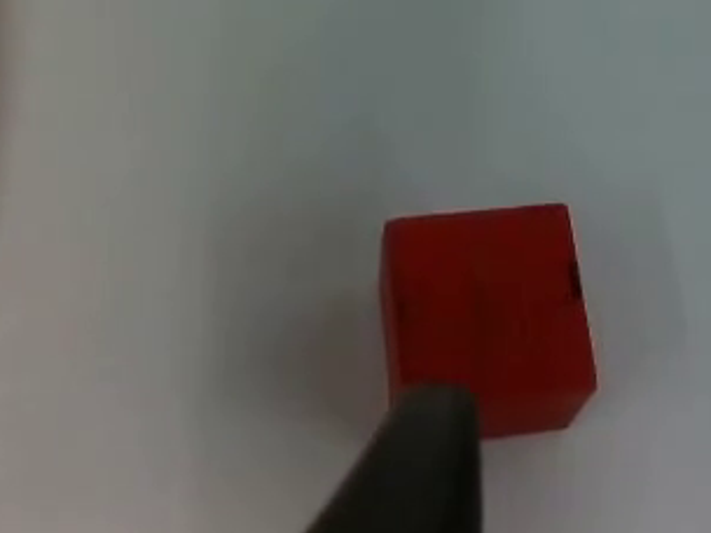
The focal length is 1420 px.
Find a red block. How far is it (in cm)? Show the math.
Pixel: (485, 312)
Opposite edges: (478, 211), (497, 437)
Size in the image = sqrt((497 - 478)^2 + (437 - 211)^2) = 227 px
Physical size: about 6.1 cm
Depth = focal length * physical size / size in the image = 1420 * 6.1 / 227 = 38.2 cm
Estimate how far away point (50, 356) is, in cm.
38.9
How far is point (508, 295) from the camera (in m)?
0.359
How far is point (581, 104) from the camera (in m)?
0.446
